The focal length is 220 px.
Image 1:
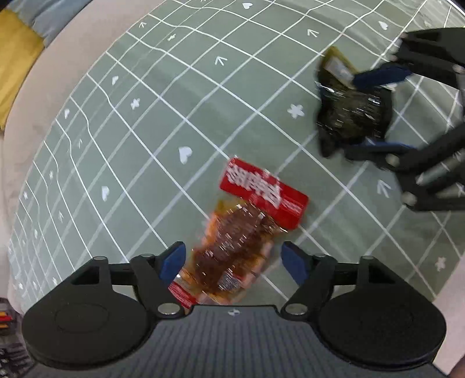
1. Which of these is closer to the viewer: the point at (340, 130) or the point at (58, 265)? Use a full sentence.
Out of the point at (340, 130) and the point at (58, 265), closest to the camera is the point at (340, 130).
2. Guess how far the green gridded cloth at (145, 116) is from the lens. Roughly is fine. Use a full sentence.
The photo places the green gridded cloth at (145, 116) at a depth of 0.21 metres.
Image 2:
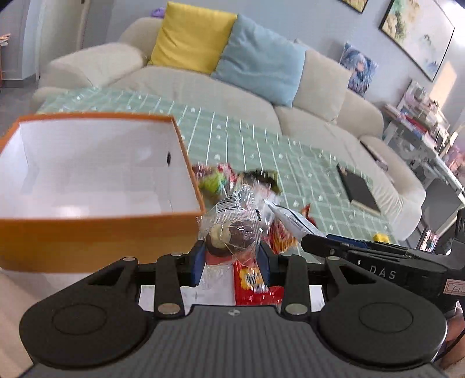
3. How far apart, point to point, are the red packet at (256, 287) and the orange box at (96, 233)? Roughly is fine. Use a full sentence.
A straight line from the red packet at (256, 287) to the orange box at (96, 233) would be 0.22 metres long.
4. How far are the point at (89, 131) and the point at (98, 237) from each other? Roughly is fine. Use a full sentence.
The vector from the point at (89, 131) to the point at (98, 237) has a length of 0.22 metres.
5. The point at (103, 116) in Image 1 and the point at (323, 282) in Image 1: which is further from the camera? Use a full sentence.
For the point at (103, 116) in Image 1 versus the point at (323, 282) in Image 1, the deeper object is the point at (103, 116) in Image 1.
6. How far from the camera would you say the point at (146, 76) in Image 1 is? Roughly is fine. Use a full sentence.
The point at (146, 76) in Image 1 sits 0.22 metres from the camera.
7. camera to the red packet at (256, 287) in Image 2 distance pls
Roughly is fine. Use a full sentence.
The red packet at (256, 287) in Image 2 is at a depth of 0.29 metres.
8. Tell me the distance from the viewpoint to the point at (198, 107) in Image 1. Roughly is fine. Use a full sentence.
The point at (198, 107) in Image 1 has a depth from the camera of 0.19 metres.
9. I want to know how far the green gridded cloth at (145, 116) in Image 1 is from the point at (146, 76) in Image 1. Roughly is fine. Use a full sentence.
The segment joining the green gridded cloth at (145, 116) in Image 1 and the point at (146, 76) in Image 1 has a length of 0.06 metres.
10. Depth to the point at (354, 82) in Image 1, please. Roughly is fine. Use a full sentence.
Measured from the camera, the point at (354, 82) in Image 1 is 0.13 metres away.
